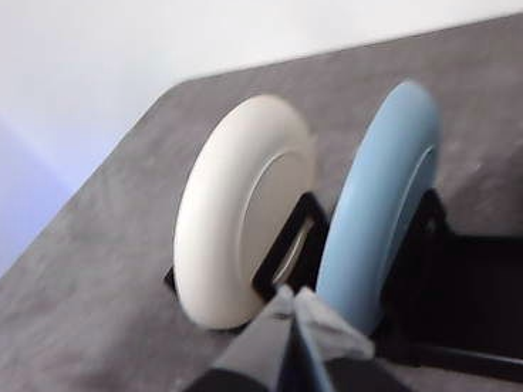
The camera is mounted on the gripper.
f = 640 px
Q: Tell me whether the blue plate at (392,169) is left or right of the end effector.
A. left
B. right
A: B. right
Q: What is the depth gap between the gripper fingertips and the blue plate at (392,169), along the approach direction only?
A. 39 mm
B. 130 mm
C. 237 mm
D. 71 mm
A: C. 237 mm
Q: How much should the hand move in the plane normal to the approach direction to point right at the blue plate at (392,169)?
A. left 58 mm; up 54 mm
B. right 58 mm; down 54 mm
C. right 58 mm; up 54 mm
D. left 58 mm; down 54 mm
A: B. right 58 mm; down 54 mm
